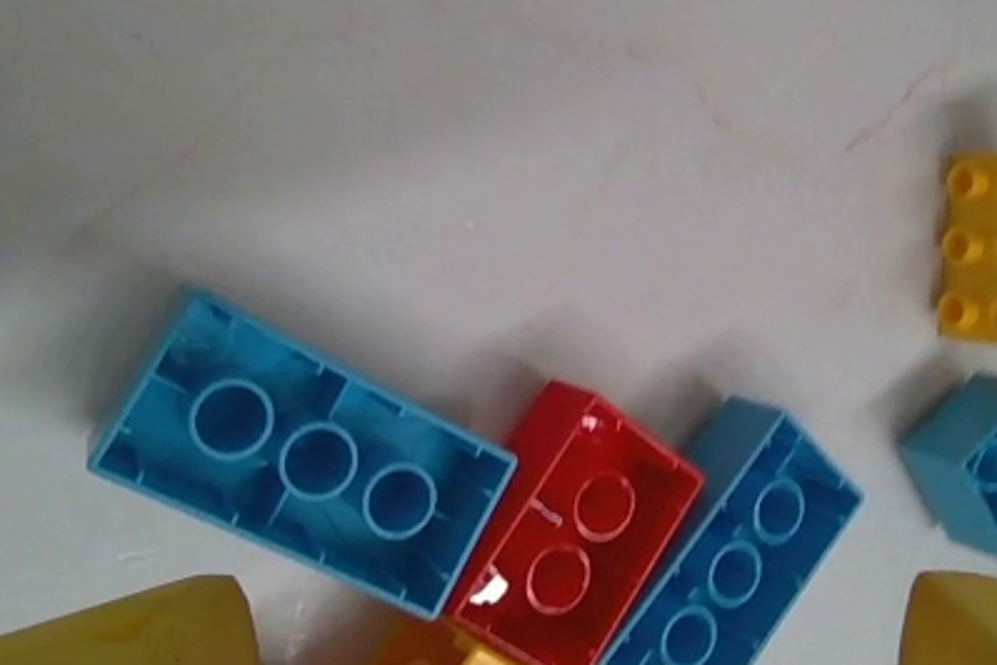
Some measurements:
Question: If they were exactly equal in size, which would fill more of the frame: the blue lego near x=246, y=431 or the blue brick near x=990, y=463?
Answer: the blue lego

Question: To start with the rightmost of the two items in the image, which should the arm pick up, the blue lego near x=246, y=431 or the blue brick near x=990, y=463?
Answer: the blue brick

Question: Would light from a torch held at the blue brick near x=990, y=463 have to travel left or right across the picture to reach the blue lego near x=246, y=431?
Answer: left

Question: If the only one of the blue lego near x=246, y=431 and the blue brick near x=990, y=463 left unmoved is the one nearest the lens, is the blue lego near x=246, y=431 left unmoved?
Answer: yes

